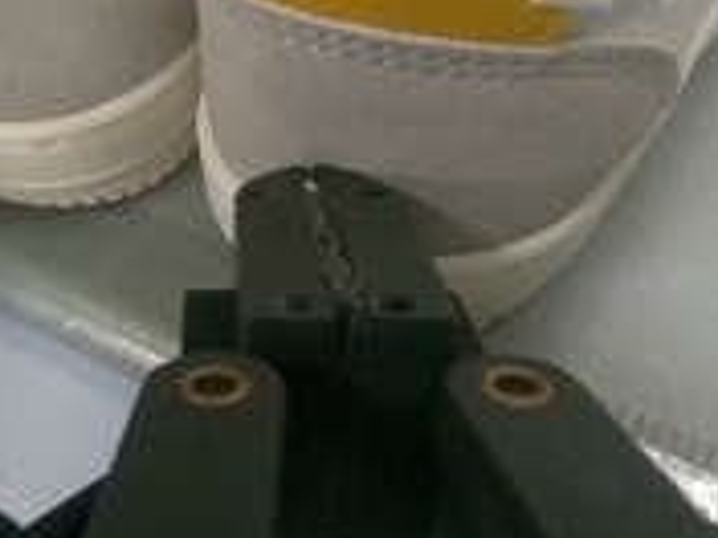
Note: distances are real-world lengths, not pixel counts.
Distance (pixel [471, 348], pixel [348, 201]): 2.0 cm.
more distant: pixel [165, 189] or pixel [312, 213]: Pixel [165, 189].
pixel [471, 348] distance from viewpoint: 8.4 cm.
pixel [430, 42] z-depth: 10.1 cm.
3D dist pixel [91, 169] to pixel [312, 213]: 6.2 cm.
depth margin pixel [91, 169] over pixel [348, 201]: 4.6 cm.
